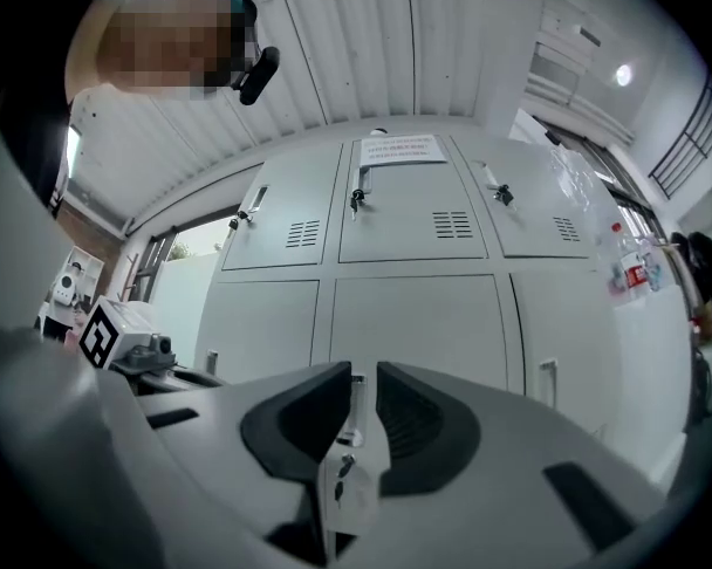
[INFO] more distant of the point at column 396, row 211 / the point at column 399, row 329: the point at column 396, row 211
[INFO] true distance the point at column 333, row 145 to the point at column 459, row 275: 0.52 m
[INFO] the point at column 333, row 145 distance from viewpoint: 0.46 m
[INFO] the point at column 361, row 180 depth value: 0.37 m
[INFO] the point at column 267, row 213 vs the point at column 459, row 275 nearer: the point at column 459, row 275
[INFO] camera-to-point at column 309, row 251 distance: 0.33 m
